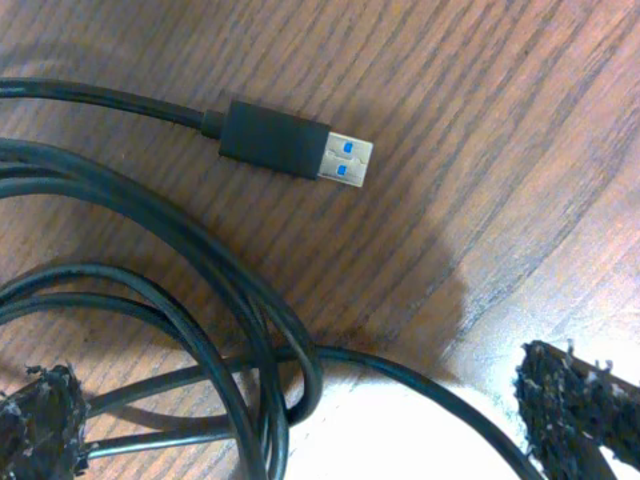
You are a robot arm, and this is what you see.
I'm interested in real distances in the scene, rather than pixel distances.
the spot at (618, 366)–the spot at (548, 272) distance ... 3.1 centimetres
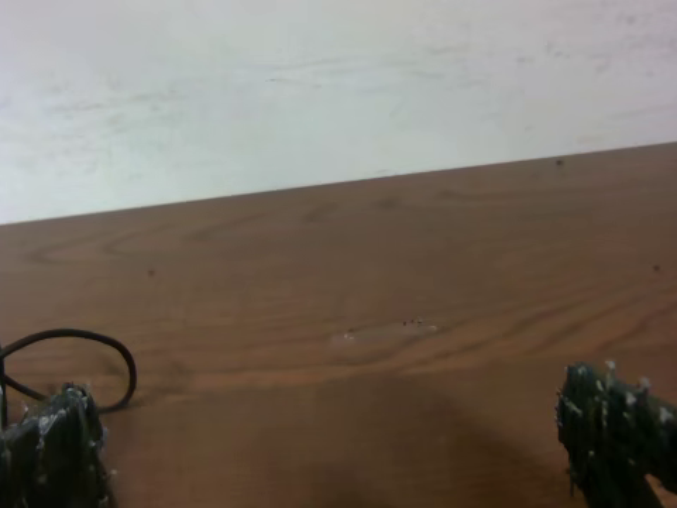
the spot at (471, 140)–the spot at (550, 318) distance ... 30.9 centimetres
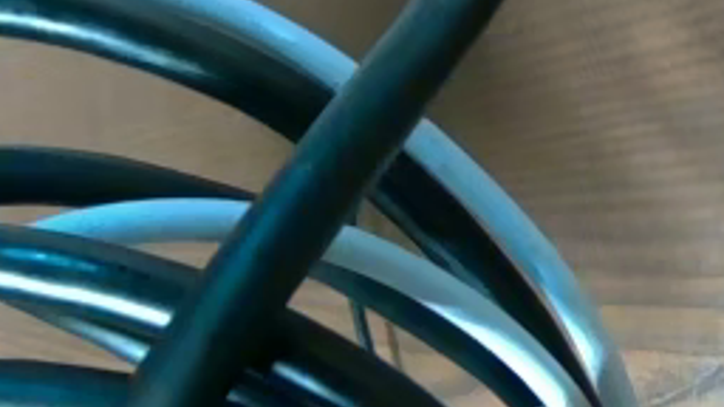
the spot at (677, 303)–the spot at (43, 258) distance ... 17.6 centimetres
